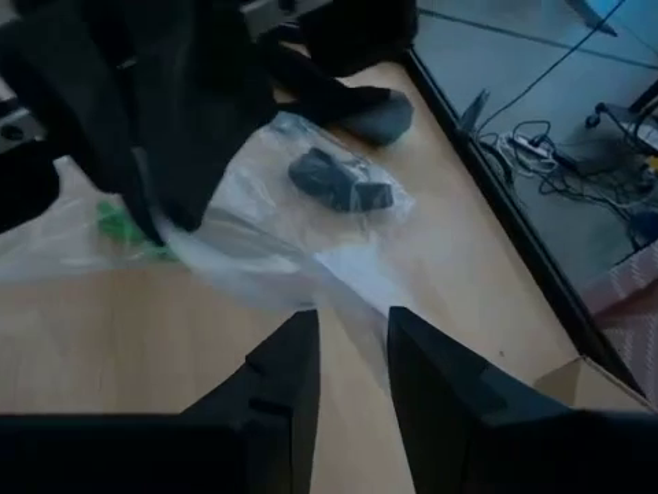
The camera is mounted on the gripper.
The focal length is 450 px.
- Compute the depth of the point at x=192, y=376 in camera coordinates. A rough figure will do.
- about 27 cm
- What's the distance to the point at x=557, y=163 from the camera position? A rough figure will do.
- about 218 cm
- How far is the point at x=158, y=118 from where the picture was taken? A rough figure will do.
- about 10 cm
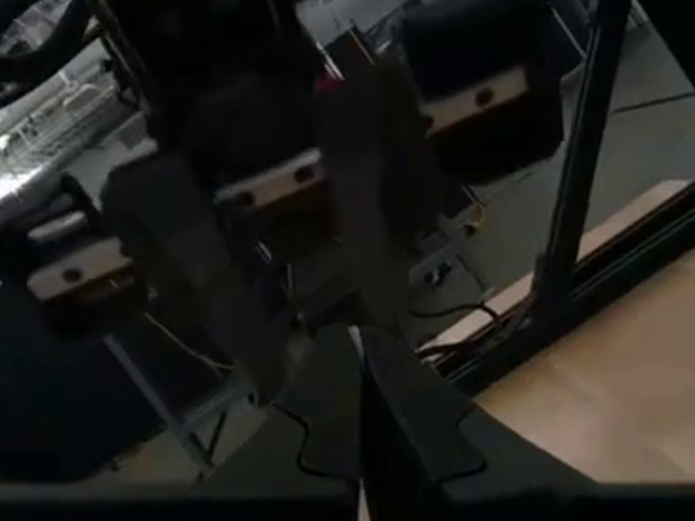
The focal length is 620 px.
- Compute the depth of the point at x=604, y=56 in camera coordinates. A rough figure will do.
- about 50 cm
- What's the distance to the point at x=636, y=296 from the camera position? A rough figure will do.
- about 50 cm
- How far is the point at x=258, y=375 from where the picture was taken? A rough figure will do.
- about 14 cm
